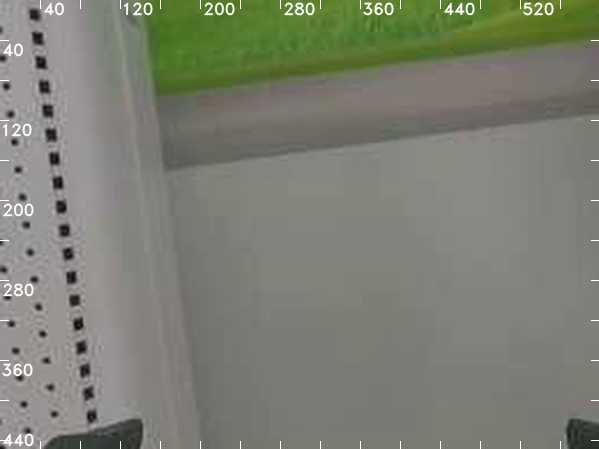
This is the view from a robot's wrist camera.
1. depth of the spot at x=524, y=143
About 103.7 centimeters.
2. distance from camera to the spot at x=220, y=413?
About 106.2 centimeters.
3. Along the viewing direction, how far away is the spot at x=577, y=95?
About 103.2 centimeters.
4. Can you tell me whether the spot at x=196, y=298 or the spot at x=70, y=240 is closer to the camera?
The spot at x=70, y=240.
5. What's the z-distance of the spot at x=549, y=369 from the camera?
About 105.7 centimeters.
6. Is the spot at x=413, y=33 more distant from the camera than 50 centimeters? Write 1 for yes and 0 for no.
1
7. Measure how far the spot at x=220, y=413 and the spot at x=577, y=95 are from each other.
About 55.3 centimeters.
